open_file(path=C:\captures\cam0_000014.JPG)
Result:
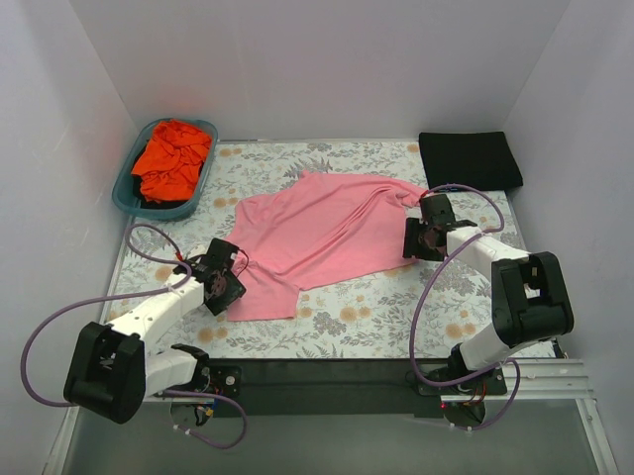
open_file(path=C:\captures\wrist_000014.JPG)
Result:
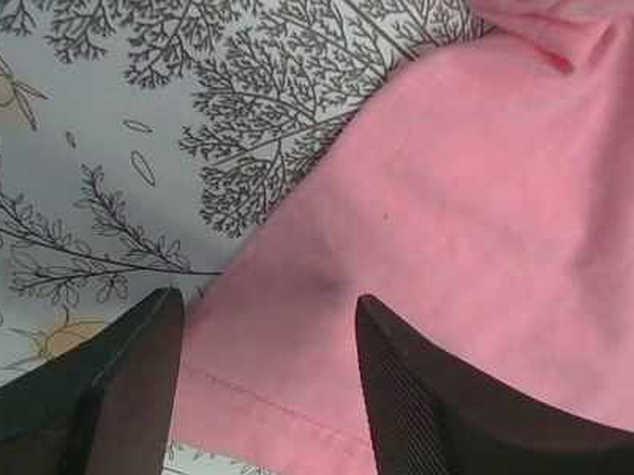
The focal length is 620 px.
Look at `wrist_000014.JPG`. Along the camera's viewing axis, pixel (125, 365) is 94 mm out.
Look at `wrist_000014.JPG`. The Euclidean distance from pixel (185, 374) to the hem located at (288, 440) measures 40 mm.
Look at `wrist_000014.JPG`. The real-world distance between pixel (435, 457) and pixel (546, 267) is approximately 105 mm.
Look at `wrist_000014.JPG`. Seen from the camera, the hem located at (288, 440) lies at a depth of 182 mm.
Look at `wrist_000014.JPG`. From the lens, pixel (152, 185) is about 135 mm away.
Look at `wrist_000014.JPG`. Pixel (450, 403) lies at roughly 82 mm from the camera.
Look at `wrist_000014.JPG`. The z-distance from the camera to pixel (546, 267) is 169 mm.
